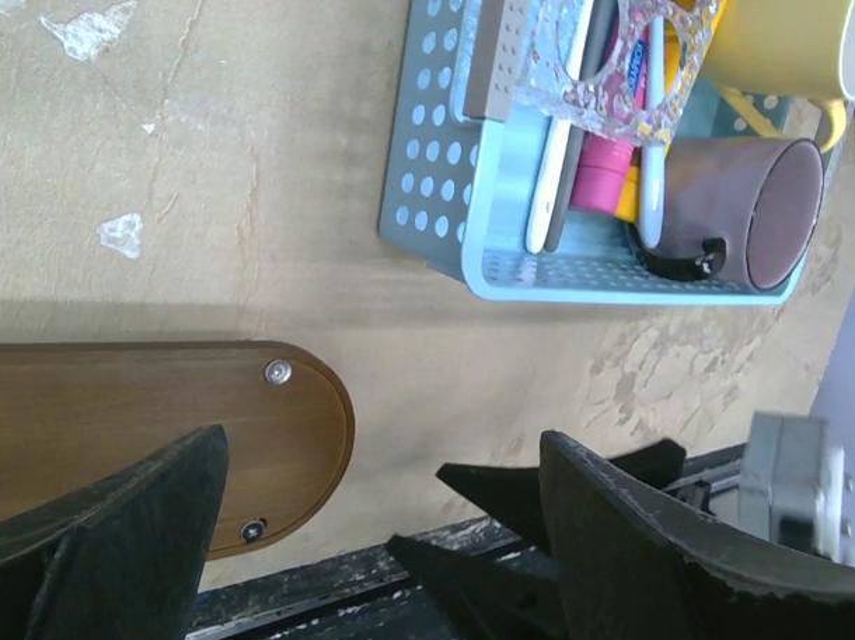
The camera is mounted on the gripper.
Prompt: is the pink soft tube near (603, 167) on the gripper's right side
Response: Yes.

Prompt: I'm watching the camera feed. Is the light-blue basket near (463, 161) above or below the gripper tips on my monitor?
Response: Above.

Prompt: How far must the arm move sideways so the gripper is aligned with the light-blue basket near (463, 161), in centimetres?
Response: 3 to the right

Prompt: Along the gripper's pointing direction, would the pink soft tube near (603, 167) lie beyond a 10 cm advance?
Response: Yes.

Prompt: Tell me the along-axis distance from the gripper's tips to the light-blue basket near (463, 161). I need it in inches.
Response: 5

